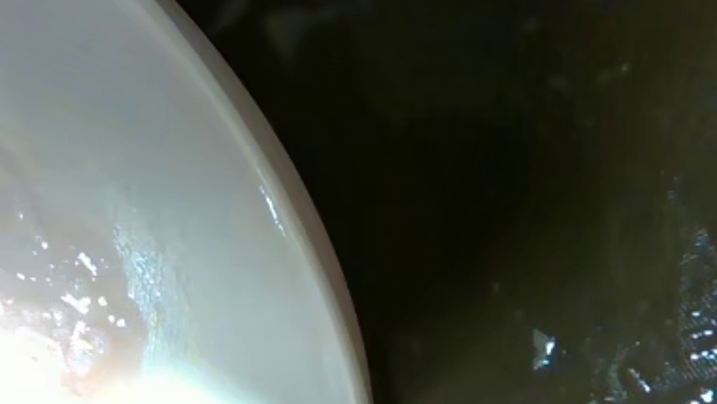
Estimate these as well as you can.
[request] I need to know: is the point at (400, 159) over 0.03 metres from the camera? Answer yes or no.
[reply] yes
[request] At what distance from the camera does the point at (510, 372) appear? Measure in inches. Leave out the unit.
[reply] 3.4
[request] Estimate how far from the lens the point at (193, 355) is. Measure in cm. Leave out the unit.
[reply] 9.8
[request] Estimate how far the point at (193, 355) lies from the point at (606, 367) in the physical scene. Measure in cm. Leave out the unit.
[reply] 6.3
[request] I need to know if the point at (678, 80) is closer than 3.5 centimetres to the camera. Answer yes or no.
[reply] no
